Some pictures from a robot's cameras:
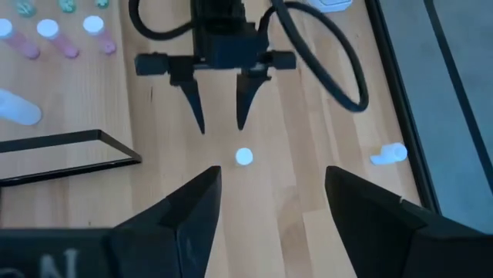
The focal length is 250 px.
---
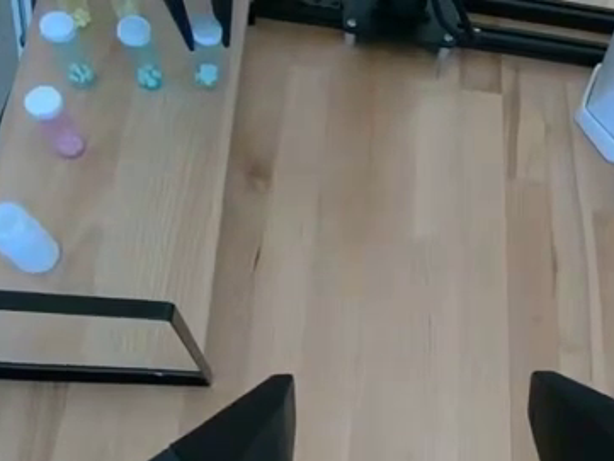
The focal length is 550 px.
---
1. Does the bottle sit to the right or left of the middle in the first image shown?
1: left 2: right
1
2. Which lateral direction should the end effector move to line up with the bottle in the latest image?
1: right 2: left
2
